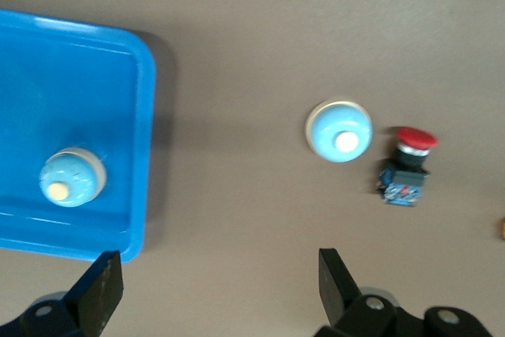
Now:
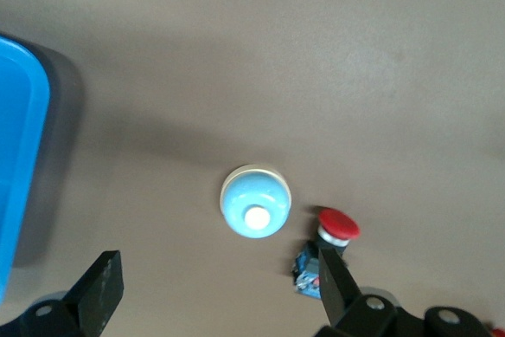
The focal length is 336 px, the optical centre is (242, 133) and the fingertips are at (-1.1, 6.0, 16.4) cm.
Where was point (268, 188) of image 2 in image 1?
[351, 116]
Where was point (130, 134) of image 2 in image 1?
[220, 94]
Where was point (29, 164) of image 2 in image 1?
[146, 131]
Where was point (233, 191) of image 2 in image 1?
[320, 124]
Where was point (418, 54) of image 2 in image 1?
out of view
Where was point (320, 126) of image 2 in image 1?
[387, 54]
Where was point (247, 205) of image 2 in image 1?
[335, 134]
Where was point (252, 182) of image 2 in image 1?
[336, 113]
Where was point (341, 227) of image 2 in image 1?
[419, 140]
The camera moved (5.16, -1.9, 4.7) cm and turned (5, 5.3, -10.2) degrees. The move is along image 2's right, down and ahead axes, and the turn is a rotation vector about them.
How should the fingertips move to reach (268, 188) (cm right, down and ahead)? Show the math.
Match in image 1: (351, 116)
Lens distortion: small
With the camera's turn undone = (351, 116) rotated by (-5, -5.3, 10.2) degrees = (317, 162)
Disparity in x = 317 - 268 = 49 px
Pixels from centre = 317 - 242 = 75 px
Depth = (focal length * move right - pixels from centre * move ahead) / disparity = (336 * 5.16 - 75 * 4.7) / 49 = (1733.76 - 352.5) / 49 = 1381.26 / 49 = 28.2 cm
Right of the camera = (x - centre x) * depth / focal length = (268 - 242) * 28.2 / 336 = 2.2 cm
Down from the camera = (y - centre y) * depth / focal length = (188 - 133) * 28.2 / 336 = 4.6 cm
Offset = (right, down, depth) - fingertips = (2.2, 4.6, 28.2) - (-1.1, 6.0, 16.4) = (3.3, -1.4, 11.8) cm
Would closing now pinch that exact spot? no
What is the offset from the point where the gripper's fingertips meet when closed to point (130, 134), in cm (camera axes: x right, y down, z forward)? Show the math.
Match in image 1: (220, 94)
Lens distortion: small
With the camera's turn undone = (220, 94) rotated by (-5, -5.3, 10.2) degrees = (194, 117)
Disparity in x = 194 - 130 = 64 px
Pixels from centre = 194 - 242 = -48 px
Depth = (focal length * move right - pixels from centre * move ahead) / disparity = (336 * 5.16 - (-48) * 4.7) / 64 = (1733.76 - (-225.6)) / 64 = 1959.36 / 64 = 30.6 cm
Right of the camera = (x - centre x) * depth / focal length = (130 - 242) * 30.6 / 336 = -10.2 cm
Down from the camera = (y - centre y) * depth / focal length = (134 - 133) * 30.6 / 336 = 0.1 cm
Offset = (right, down, depth) - fingertips = (-10.2, 0.1, 30.6) - (-1.1, 6.0, 16.4) = (-9.1, -5.9, 14.2) cm
Would closing now pinch that exact spot? no
